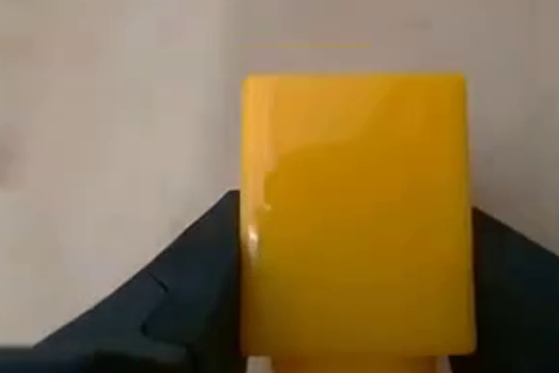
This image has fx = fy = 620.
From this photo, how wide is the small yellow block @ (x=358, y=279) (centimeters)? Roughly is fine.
The real width of the small yellow block @ (x=358, y=279) is roughly 3 cm.
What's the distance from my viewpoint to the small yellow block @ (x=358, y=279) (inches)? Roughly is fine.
The camera is separated from the small yellow block @ (x=358, y=279) by 3 in.
